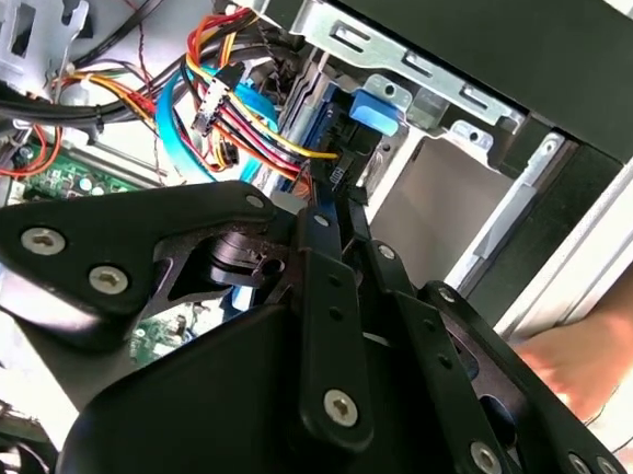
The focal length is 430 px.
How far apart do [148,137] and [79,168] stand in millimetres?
52

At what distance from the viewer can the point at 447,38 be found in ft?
0.426

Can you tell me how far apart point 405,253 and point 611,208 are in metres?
0.219

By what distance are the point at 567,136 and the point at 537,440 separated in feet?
0.349

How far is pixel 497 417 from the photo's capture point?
0.323 ft

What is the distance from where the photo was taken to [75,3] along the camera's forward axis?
261 millimetres

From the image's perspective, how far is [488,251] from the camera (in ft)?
0.552

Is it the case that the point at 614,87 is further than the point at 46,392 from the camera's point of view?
Yes

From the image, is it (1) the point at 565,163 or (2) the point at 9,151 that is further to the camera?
(2) the point at 9,151

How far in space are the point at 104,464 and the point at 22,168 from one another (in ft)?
0.950

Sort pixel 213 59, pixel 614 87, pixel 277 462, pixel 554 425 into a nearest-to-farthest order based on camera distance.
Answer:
pixel 277 462
pixel 554 425
pixel 614 87
pixel 213 59

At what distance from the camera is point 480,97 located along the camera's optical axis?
142mm

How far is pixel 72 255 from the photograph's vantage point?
2.69 inches

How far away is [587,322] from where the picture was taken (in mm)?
401

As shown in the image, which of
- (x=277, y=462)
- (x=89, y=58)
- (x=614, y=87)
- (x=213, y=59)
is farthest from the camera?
(x=89, y=58)

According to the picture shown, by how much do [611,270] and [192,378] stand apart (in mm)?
433

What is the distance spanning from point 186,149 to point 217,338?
0.090 meters

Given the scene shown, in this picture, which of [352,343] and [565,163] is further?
[565,163]

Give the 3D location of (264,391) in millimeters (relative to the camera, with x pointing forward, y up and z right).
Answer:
(70, -25, -8)

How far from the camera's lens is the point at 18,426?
348 millimetres

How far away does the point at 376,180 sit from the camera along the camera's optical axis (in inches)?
6.75

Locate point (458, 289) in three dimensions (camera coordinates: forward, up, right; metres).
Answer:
(0.175, -0.021, 0.056)

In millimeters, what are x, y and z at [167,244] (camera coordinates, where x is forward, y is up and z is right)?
(84, -1, -29)
